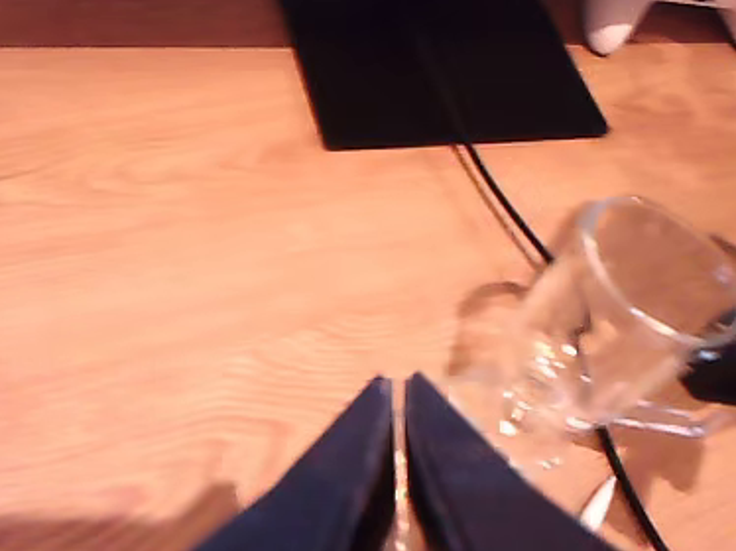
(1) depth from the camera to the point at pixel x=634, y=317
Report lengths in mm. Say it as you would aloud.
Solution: Two hundred eighty-eight millimetres.
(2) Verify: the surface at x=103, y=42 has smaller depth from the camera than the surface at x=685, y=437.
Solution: No.
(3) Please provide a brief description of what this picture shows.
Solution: The picture shows a wooden surface with a clear glass cup on the right, a black cable, a flat black mat at the top, and dark gripper fingers at the bottom.
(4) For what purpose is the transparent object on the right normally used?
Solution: Holding drinks
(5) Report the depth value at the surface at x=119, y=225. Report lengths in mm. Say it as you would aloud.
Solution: Four hundred thirty-one millimetres.
